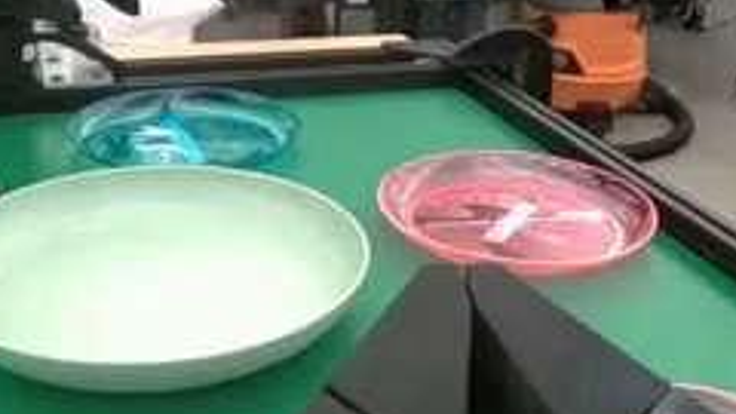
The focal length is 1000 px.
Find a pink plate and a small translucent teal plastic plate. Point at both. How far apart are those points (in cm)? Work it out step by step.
Pink plate: pixel (529, 213), depth ≈ 57.2 cm
Small translucent teal plastic plate: pixel (216, 127), depth ≈ 65.8 cm
Difference across the image ≈ 19.8 cm
Depth difference = 65.8 - 57.2 = 8.6 cm
Total distance = sqrt(difference across the image^2 + depth difference^2) = sqrt(19.8^2 + 8.6^2) = 21.6 cm
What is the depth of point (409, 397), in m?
0.073
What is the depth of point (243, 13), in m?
3.533
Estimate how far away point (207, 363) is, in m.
0.379
